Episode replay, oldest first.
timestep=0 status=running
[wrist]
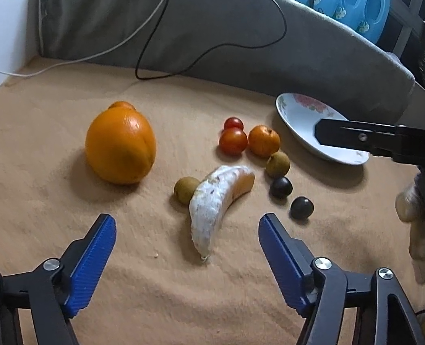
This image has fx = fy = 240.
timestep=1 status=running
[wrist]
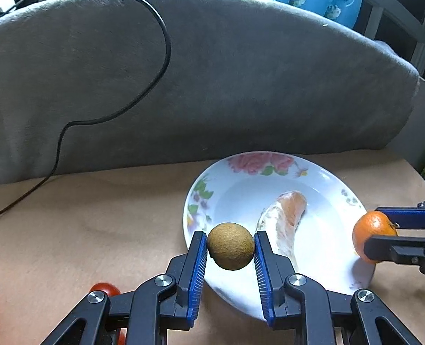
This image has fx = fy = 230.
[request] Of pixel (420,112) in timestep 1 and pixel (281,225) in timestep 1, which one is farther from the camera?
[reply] pixel (420,112) in timestep 1
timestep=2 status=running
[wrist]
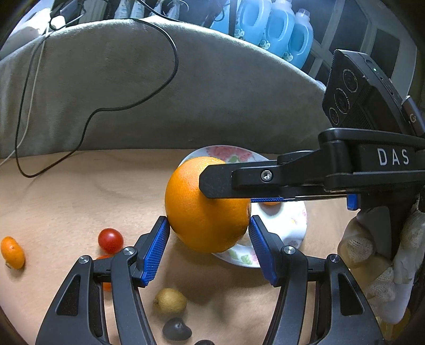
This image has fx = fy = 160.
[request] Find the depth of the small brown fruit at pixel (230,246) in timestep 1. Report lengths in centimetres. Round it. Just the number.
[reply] 10
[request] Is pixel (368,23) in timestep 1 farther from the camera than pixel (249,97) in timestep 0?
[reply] Yes
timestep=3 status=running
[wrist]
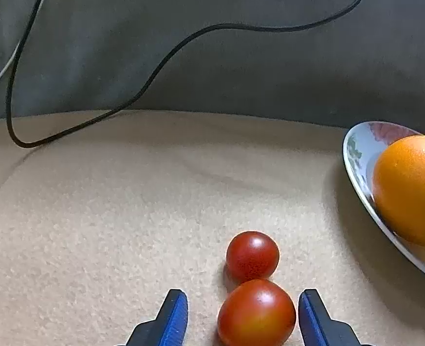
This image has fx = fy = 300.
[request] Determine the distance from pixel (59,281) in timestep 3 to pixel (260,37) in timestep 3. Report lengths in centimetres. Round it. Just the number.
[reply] 21
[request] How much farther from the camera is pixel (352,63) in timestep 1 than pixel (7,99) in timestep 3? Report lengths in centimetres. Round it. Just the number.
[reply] 8
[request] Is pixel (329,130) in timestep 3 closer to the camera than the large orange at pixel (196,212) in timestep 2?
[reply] No
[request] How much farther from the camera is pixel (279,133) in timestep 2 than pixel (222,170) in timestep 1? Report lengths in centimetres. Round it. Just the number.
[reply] 8
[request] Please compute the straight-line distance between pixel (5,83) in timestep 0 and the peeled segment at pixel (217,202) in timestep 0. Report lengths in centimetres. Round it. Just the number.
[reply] 36
